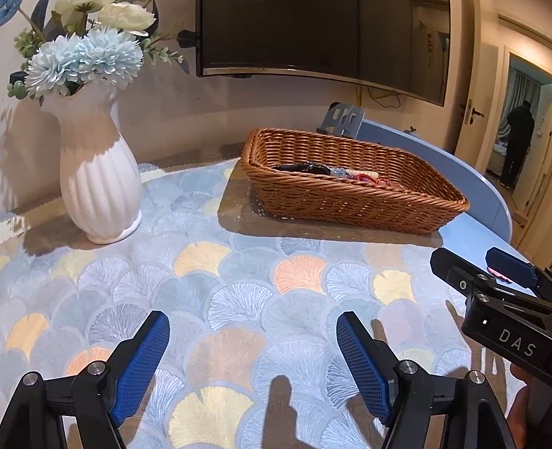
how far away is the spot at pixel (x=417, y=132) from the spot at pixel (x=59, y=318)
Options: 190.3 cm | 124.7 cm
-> 124.7 cm
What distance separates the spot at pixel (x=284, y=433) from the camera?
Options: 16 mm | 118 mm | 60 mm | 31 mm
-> 118 mm
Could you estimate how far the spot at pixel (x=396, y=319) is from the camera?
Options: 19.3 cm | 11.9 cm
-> 19.3 cm
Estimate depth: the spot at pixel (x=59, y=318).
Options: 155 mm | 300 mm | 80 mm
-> 155 mm
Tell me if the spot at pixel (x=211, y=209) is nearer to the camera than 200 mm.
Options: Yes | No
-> No
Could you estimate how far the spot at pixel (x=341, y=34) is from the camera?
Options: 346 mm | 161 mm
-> 346 mm
